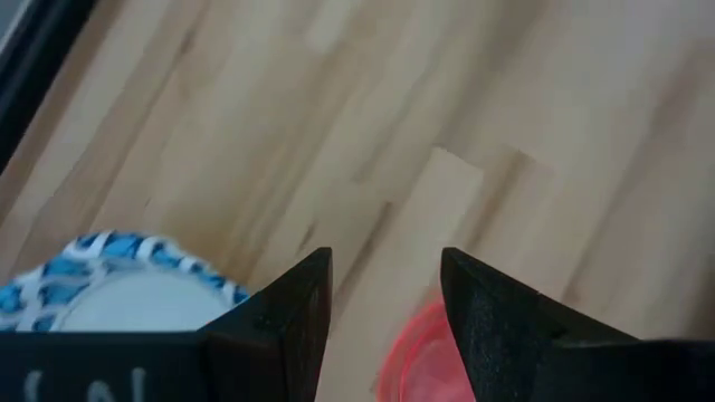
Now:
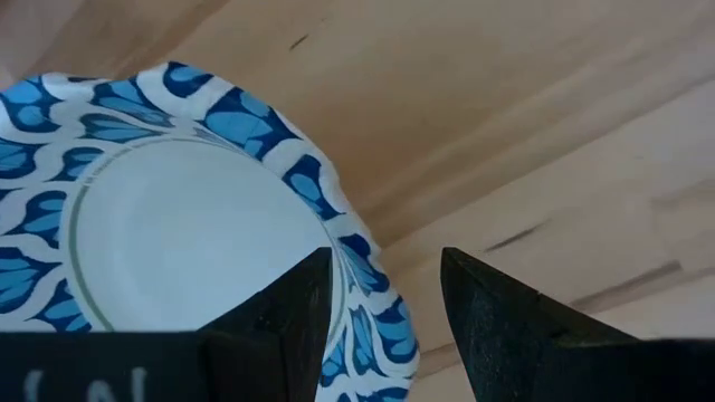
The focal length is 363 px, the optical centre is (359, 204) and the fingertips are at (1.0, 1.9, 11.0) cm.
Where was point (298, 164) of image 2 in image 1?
[156, 247]
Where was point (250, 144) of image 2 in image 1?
[129, 252]
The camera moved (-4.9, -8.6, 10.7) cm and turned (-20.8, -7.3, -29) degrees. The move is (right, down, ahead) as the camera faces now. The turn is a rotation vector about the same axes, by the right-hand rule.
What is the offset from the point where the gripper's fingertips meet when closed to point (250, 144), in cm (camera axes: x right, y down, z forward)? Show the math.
Match in image 1: (129, 252)
Lens distortion: small
Without the rotation = (129, 252) rotated by (20.8, 7.3, 29) degrees = (213, 17)
Parallax in y = 17 − 144 = -127 px
Pixels from centre = 17 − 204 = -187 px
Depth = (focal length × move down − pixels from centre × move ahead) / parallax = (363 × (-8.6) − (-187) × 10.7) / (-127) = (-3121.8 − (-2000.9)) / (-127) = -1120.9 / (-127) = 8.8 cm
Right of the camera = (x − centre x) × depth / focal length = (250 − 359) × 8.8 / 363 = -2.6 cm
Down from the camera = (y − centre y) × depth / focal length = (144 − 204) × 8.8 / 363 = -1.5 cm
From the fingertips = (right, down, depth) − fingertips = (-2.6, -1.5, 8.8) − (1.0, 1.9, 11.0) = (-3.6, -3.4, -2.2) cm
Between the fingers? no
